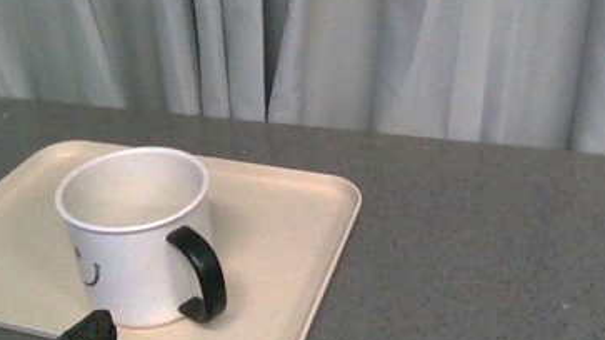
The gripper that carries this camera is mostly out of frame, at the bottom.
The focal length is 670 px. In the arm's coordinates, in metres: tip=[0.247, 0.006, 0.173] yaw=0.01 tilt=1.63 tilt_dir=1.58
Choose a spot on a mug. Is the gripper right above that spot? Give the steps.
Mug: at (132, 229)
Where the gripper would land: below the picture
Offset right in the picture ≈ -0.133 m
Offset up in the picture ≈ 0.259 m
Picture right, in the arm's axes = (cos(yaw), sin(yaw)) = (cos(0.01), sin(0.01)) = (1.000, 0.010)
Picture up, in the arm's axes = (-sin(yaw), cos(yaw)) = (-0.010, 1.000)
Move = offset right * picture right + offset up * picture up = -0.133 * (1.000, 0.010) + 0.259 * (-0.010, 1.000) = (-0.136, 0.258) m
Goal = tip + move = (0.247, 0.006) + (-0.136, 0.258) = (0.111, 0.264) m
Distance to move = sqrt((-0.136)^2 + 0.258^2) = 0.292 m
Lined up (within 0.02 m)? 0.292 >= 0.02, so no
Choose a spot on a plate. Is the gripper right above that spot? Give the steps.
Plate: at (287, 260)
Where the gripper would land: below the picture
Offset right in the picture ≈ -0.052 m
Offset up in the picture ≈ 0.343 m
Picture right, in the arm's axes = (cos(yaw), sin(yaw)) = (cos(0.01), sin(0.01)) = (1.000, 0.010)
Picture up, in the arm's axes = (-sin(yaw), cos(yaw)) = (-0.010, 1.000)
Move = offset right * picture right + offset up * picture up = -0.052 * (1.000, 0.010) + 0.343 * (-0.010, 1.000) = (-0.055, 0.342) m
Goal = tip + move = (0.247, 0.006) + (-0.055, 0.342) = (0.192, 0.348) m
Distance to move = sqrt((-0.055)^2 + 0.342^2) = 0.346 m
Lined up (within 0.02 m)? 0.346 >= 0.02, so no
